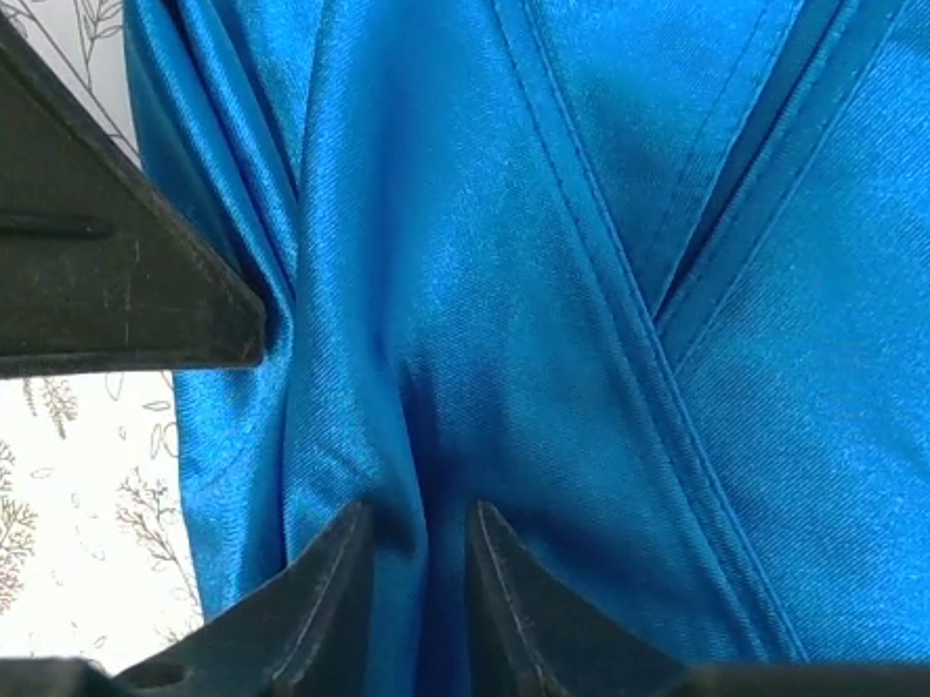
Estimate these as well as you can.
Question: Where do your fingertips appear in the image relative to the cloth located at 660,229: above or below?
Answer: below

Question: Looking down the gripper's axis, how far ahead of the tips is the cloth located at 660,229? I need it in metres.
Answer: 0.031 m

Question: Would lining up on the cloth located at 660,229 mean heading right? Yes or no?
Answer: yes

